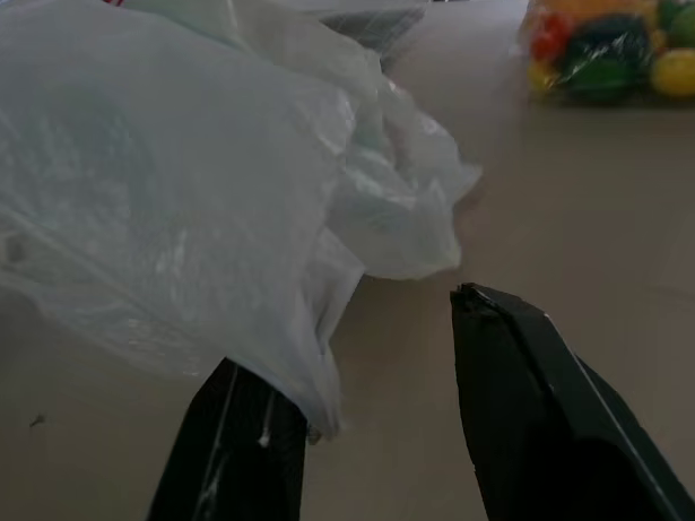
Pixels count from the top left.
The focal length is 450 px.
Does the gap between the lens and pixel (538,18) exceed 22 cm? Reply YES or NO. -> YES
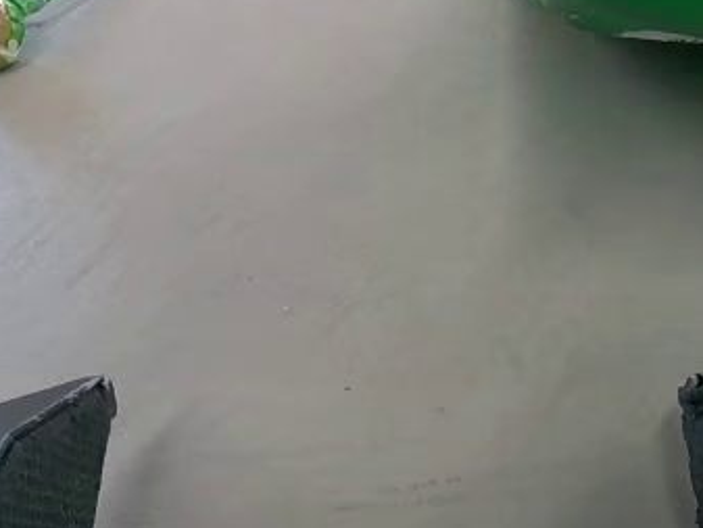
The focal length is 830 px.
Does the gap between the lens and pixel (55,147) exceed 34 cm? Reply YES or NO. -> NO
